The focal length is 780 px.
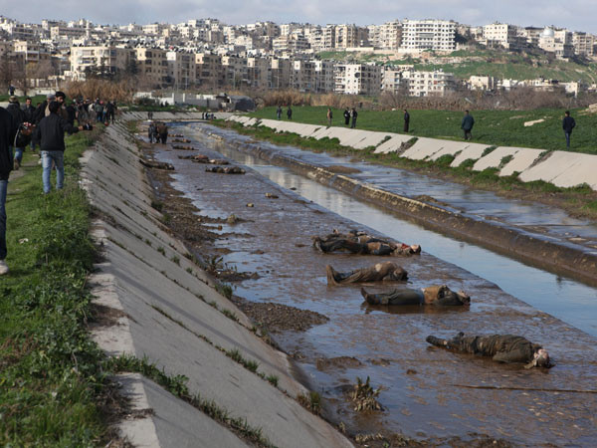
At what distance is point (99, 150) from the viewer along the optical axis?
25.9 metres

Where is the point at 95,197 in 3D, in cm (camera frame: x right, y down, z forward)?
(-354, -46, 1361)

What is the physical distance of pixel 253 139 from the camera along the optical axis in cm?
5981

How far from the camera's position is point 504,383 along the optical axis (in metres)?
8.24

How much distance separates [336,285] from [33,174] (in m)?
9.29

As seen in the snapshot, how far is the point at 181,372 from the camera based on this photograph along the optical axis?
5.93 meters

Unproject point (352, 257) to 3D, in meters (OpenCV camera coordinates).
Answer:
(1.06, 0.65, 15.34)

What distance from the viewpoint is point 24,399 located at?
14.3 ft

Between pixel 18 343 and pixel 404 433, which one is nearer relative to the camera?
pixel 18 343

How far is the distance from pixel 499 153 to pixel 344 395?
23.1 meters

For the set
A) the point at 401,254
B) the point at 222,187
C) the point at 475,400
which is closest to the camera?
the point at 475,400

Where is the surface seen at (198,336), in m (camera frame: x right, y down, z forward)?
(-0.96, 1.08, 7.50)

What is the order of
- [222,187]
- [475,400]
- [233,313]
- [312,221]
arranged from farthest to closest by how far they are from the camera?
[222,187] → [312,221] → [233,313] → [475,400]

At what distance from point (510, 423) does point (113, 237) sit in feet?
18.7

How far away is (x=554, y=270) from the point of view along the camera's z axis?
15109 millimetres

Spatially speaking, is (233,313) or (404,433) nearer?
(404,433)

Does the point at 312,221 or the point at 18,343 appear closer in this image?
the point at 18,343

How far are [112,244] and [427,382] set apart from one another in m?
4.19

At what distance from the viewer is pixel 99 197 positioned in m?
13.9

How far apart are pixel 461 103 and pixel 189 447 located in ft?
249

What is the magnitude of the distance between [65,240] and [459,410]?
4.56 metres

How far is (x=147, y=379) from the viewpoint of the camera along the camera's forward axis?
17.2 ft

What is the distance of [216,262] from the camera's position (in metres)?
14.3
